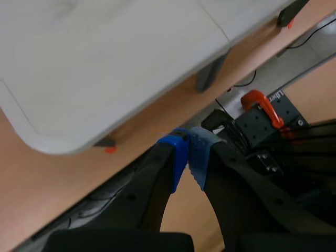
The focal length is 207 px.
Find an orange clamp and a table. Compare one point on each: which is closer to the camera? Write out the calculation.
Orange clamp: pixel (260, 102), depth ≈ 43.8 cm
Table: pixel (105, 62), depth ≈ 25.0 cm
Comparison: 25.0 < 43.8
Closer to the camera: table
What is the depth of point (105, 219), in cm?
6.1
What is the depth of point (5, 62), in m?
0.253
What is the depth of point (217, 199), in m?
0.101
